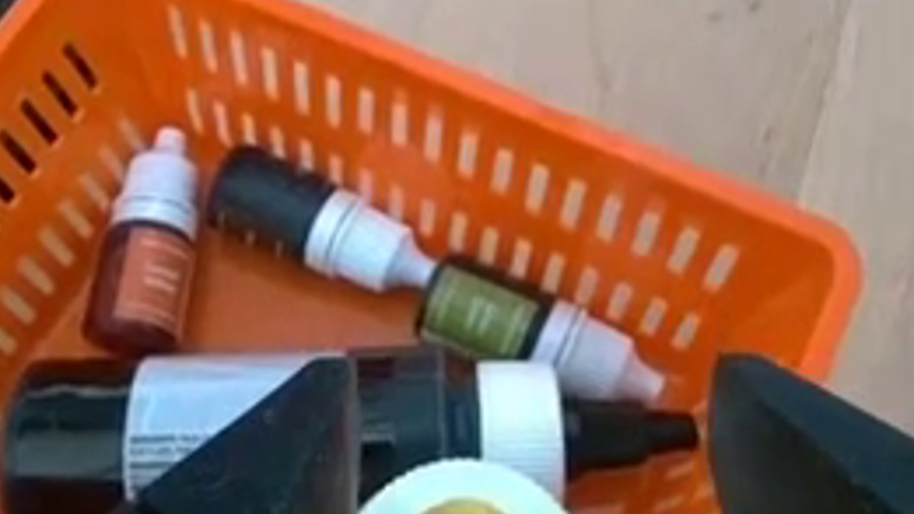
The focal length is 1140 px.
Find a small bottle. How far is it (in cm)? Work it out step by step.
Location: (145, 277)
Edges: (105, 233), (195, 251)
Size in pixels = √((195 - 105)² + (251 - 233)²) = 92 px
True size ≈ 1.8 cm
Distance = focal length · true size / size in pixels = 1140 · 1.8 / 92 = 22.3 cm
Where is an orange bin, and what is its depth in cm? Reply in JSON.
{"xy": [145, 43], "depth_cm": 22.6}
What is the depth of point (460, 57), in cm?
26.3
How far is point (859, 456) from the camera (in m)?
0.08
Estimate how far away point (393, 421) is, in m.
0.19
